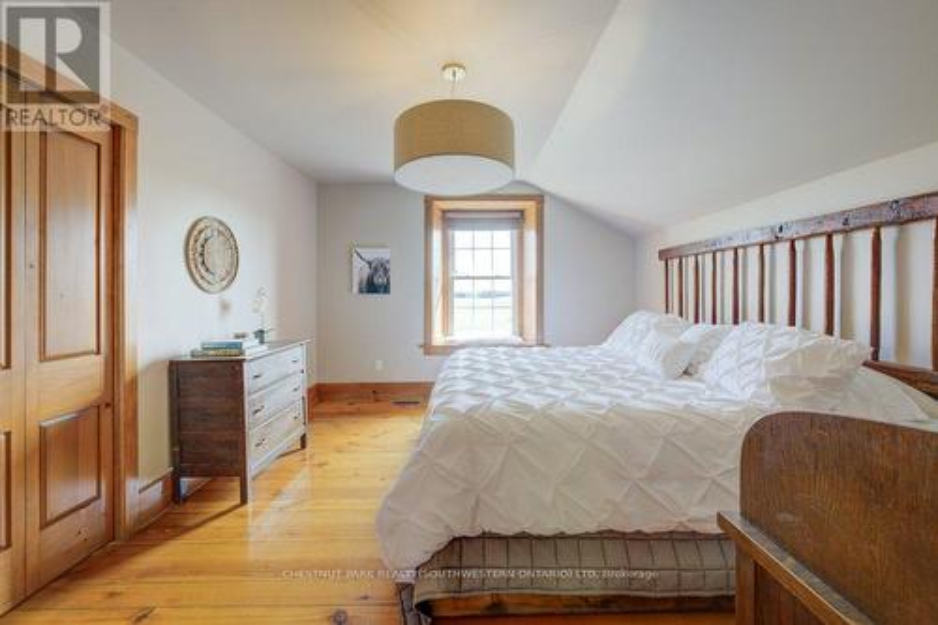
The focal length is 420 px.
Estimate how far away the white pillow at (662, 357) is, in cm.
236.3
